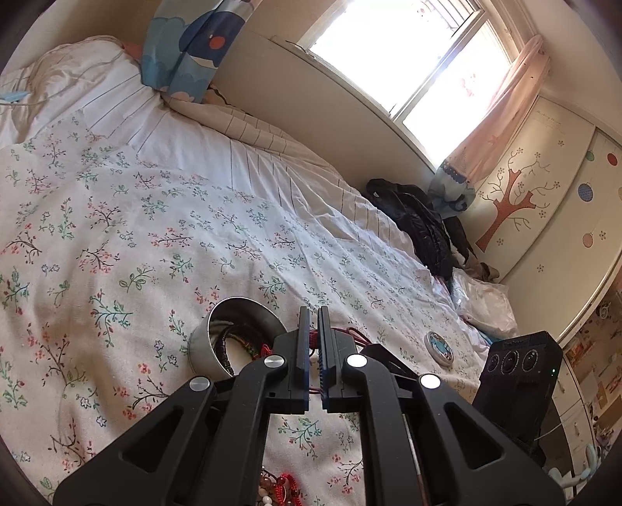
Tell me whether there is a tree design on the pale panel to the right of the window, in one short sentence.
Yes, there is a tree design on the panel.
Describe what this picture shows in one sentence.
A black two-fingered gripper reaches over a bed with a floral cover, where a round metal container, some cords and other small items lie near a bright window with patterned curtains.
Tell me which of pixel 430,371 and pixel 337,366 is more distant from the lens.
pixel 430,371
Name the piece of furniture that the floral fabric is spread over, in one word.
Bed
Tell me if pixel 314,414 is farther away than pixel 114,196.
no
Which is further into the scene, the round silver metal tin at 218,343 or the black jacket at 416,222?
the black jacket
How much farther than pixel 449,400 is pixel 493,144 from the camera?
about 98.3 cm
